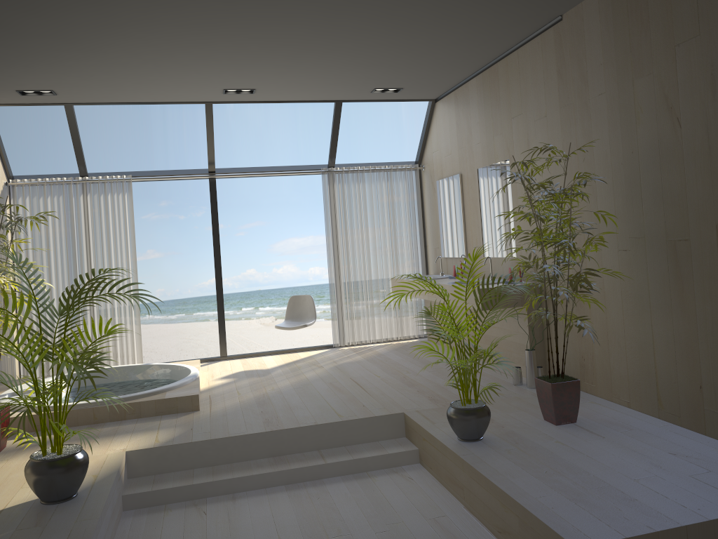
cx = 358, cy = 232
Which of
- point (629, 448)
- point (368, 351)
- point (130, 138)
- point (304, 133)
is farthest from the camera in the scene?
point (304, 133)

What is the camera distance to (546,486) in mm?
2907

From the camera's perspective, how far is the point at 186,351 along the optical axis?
16654 mm

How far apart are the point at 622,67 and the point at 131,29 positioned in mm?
3242

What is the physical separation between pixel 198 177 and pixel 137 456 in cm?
358

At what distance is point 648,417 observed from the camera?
3.84 m

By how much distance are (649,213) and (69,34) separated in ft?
13.0

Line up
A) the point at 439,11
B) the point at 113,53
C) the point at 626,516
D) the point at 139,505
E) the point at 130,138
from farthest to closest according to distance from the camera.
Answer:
the point at 130,138, the point at 113,53, the point at 439,11, the point at 139,505, the point at 626,516

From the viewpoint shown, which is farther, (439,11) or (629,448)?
(439,11)

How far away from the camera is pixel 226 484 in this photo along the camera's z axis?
3.76 meters

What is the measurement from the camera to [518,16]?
449 centimetres

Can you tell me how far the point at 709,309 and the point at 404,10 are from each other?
264cm

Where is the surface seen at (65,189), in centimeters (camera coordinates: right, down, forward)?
(-308, -45, 651)

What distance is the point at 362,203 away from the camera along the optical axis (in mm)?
7328

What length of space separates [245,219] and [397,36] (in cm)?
1297

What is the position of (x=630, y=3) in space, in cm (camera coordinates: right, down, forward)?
(167, -141, 383)

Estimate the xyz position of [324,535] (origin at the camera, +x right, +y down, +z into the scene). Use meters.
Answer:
(-0.17, 1.53, 3.14)

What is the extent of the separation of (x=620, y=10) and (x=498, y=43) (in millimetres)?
1289

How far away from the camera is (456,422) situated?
11.7ft

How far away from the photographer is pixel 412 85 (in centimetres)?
627

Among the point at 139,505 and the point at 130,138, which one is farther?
the point at 130,138

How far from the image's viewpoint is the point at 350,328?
725cm

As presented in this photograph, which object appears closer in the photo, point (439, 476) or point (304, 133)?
point (439, 476)
